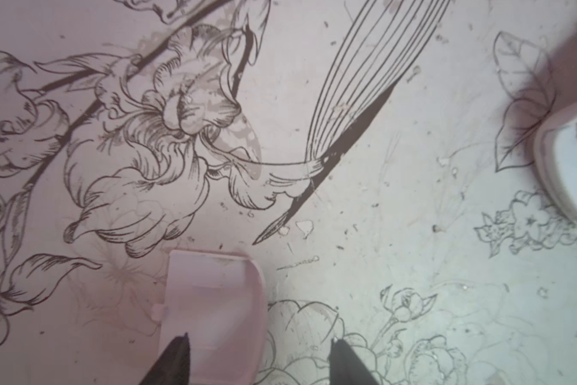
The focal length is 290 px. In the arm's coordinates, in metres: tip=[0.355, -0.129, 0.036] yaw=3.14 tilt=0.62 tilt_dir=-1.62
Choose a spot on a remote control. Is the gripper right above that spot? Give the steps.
Remote control: pixel (568, 180)
Where the gripper would land: (253, 330)
Gap right in the image ~ 0.131 m
Gap up in the image ~ 0.057 m
Image right, in the arm's axes = (cos(yaw), sin(yaw)) = (cos(3.14), sin(3.14)) = (-1.000, 0.002)
Image up, in the arm's axes = (-sin(yaw), cos(yaw)) = (-0.002, -1.000)
Move = gap right * image right + gap up * image up = 0.131 * (-1.000, 0.002) + 0.057 * (-0.002, -1.000) = (-0.131, -0.057) m
Goal = tip + move = (0.355, -0.129) + (-0.131, -0.057) = (0.224, -0.186) m
Length of the move = sqrt((-0.131)**2 + (-0.057)**2) = 0.143 m
Lined up (within 0.02 m)? 0.143 >= 0.02, so no
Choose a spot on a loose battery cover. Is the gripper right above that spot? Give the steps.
Loose battery cover: pixel (219, 309)
Where the gripper would land: (253, 330)
Gap right in the image ~ -0.014 m
Gap up in the image ~ 0.009 m
Image right, in the arm's axes = (cos(yaw), sin(yaw)) = (cos(3.14), sin(3.14)) = (-1.000, 0.002)
Image up, in the arm's axes = (-sin(yaw), cos(yaw)) = (-0.002, -1.000)
Move = gap right * image right + gap up * image up = -0.014 * (-1.000, 0.002) + 0.009 * (-0.002, -1.000) = (0.014, -0.009) m
Goal = tip + move = (0.355, -0.129) + (0.014, -0.009) = (0.369, -0.138) m
Length of the move = sqrt(0.014**2 + (-0.009)**2) = 0.017 m
Lined up (within 0.02 m)? 0.017 < 0.02, so yes
